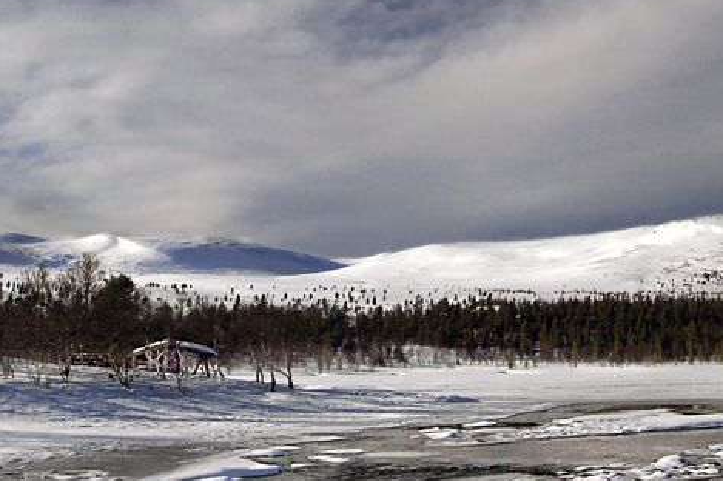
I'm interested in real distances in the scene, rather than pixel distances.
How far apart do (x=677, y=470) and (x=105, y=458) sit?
19964 millimetres

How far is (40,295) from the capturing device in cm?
6431

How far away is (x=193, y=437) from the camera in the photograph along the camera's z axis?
3906 centimetres

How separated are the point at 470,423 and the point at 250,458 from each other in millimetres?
21133

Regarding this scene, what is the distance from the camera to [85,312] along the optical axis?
58.0m

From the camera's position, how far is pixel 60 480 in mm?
24993

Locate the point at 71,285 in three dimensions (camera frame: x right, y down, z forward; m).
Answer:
(-22.04, 3.55, 58.98)

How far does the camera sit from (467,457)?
107 ft

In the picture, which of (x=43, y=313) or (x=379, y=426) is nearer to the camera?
(x=379, y=426)

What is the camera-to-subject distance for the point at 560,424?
155 ft

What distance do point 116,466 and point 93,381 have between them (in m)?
24.8

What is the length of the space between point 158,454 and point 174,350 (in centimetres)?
2676

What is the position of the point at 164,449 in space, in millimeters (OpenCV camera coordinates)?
(-8612, 9049, 34466)

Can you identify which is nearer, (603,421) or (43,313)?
(603,421)

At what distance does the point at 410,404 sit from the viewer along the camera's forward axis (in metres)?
61.0

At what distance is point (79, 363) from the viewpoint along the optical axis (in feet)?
197

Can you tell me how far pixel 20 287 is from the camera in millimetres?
71380

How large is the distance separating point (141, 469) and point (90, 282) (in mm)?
34410

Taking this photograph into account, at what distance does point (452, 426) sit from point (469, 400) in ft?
62.9

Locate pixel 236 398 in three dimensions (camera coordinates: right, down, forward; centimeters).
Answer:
(-864, 1074, 5462)
